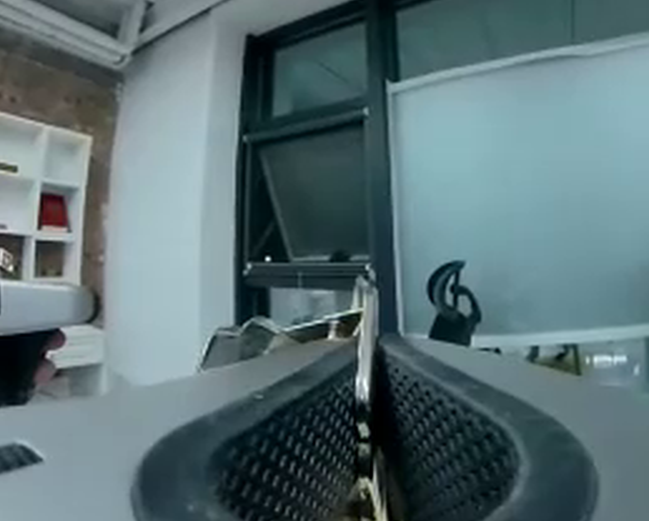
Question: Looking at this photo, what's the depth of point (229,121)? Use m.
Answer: 2.13 m

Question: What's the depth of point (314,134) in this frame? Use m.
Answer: 1.95 m

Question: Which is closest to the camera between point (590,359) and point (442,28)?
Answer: Point (590,359)

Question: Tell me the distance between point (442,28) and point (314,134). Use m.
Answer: 0.89 m

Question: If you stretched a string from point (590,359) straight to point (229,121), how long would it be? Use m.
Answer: 2.21 m

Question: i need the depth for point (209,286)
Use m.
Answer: 2.08 m

